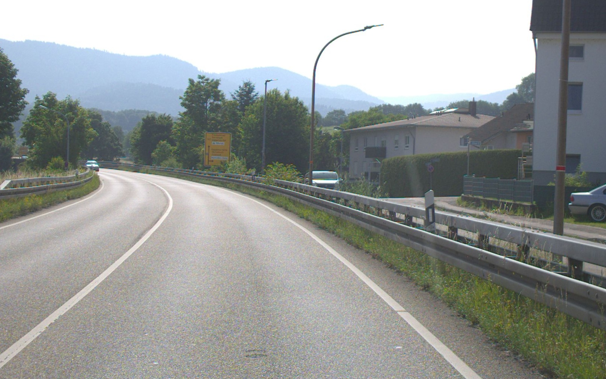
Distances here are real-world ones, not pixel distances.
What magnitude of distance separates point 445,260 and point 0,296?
5774 mm

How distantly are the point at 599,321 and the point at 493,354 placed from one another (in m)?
1.36

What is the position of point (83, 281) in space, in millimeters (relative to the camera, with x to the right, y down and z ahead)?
(-2926, 1215, 17057)

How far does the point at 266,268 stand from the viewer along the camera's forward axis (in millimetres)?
19357

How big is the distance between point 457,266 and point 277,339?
17.1 ft

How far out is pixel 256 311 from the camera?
1375 cm

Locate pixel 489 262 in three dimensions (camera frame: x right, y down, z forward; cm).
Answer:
(196, 76, 1353)

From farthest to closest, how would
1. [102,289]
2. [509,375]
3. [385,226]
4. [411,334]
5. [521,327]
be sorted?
[385,226]
[102,289]
[411,334]
[521,327]
[509,375]

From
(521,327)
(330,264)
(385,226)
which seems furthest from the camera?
(385,226)

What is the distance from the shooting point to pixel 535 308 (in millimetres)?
11833

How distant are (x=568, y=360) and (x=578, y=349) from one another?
0.98ft

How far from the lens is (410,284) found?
672 inches

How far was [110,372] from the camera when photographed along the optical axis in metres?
9.57

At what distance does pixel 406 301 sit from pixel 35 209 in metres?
25.7

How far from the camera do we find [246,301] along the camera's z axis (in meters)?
14.6

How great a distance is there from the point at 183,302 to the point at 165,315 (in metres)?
1.32

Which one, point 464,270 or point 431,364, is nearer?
point 431,364

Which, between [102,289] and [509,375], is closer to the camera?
[509,375]

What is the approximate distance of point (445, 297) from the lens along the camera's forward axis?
574 inches

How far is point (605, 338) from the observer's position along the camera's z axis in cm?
966

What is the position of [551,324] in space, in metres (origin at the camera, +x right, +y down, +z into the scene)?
(2.01, 1.08, 10.39)

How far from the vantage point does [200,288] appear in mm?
16116

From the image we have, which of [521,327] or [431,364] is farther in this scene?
[521,327]
